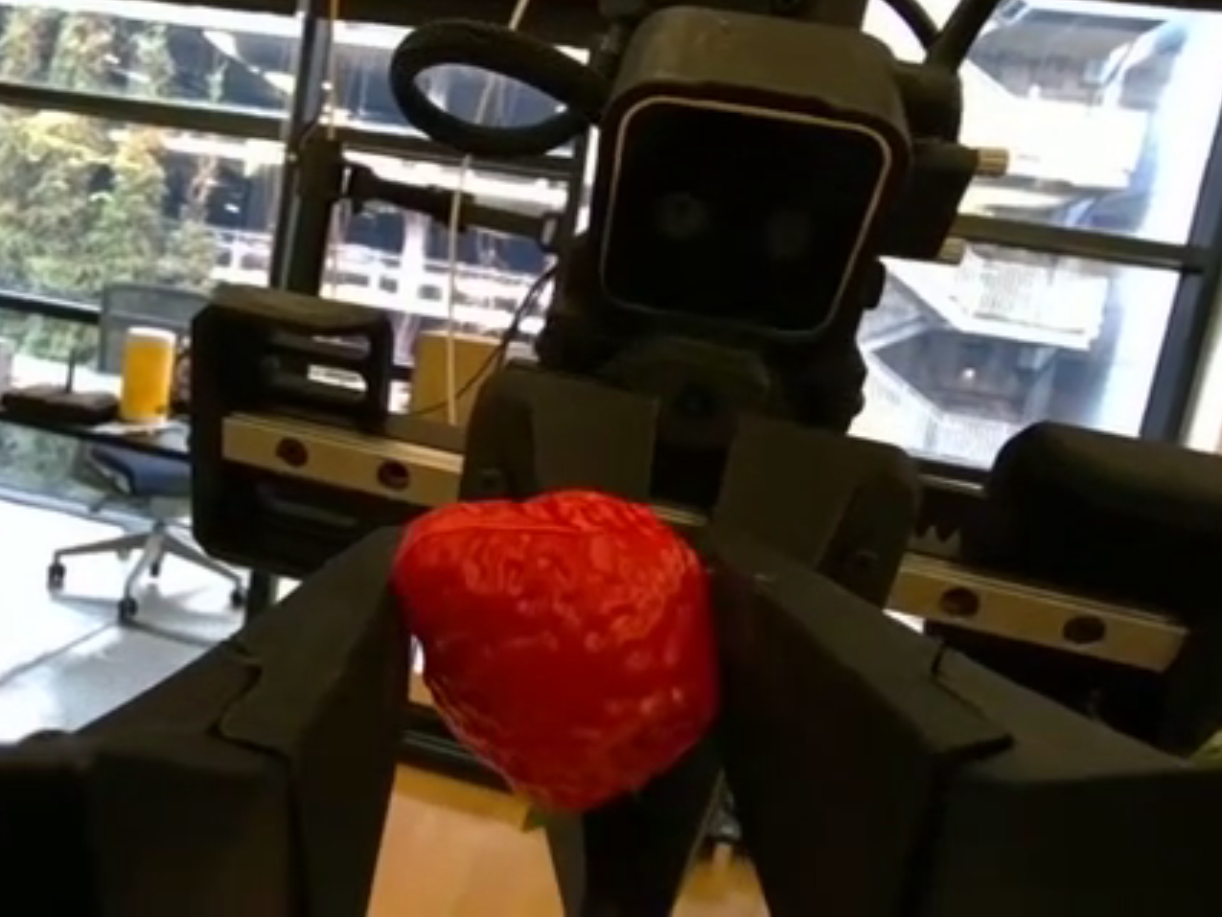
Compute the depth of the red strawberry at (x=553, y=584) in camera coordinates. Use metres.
0.093 metres.
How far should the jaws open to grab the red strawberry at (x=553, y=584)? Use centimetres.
3.0 centimetres.
